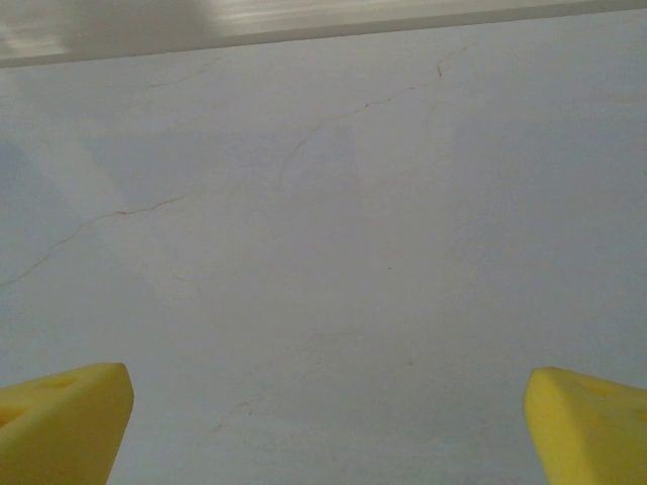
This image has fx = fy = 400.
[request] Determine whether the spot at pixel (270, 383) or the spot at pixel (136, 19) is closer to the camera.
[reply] spot at pixel (270, 383)
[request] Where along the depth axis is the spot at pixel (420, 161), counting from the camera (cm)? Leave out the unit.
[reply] 24.7
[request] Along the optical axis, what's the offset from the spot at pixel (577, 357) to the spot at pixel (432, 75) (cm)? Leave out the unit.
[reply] 14.5
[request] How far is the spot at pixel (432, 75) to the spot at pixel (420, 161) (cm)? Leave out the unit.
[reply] 10.1
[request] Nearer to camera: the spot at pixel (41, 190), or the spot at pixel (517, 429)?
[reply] spot at pixel (517, 429)
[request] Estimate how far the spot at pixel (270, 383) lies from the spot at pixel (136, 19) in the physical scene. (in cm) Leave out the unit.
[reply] 43.2
